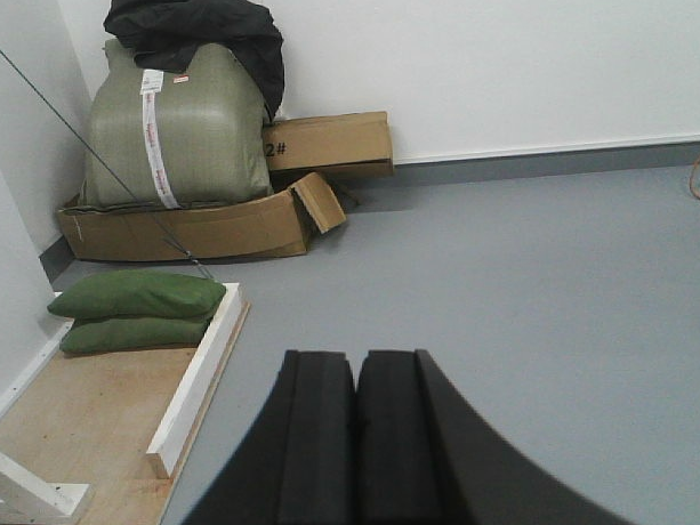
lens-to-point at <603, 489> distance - 1.11 m
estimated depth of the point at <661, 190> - 2.15 m
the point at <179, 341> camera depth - 1.61 m
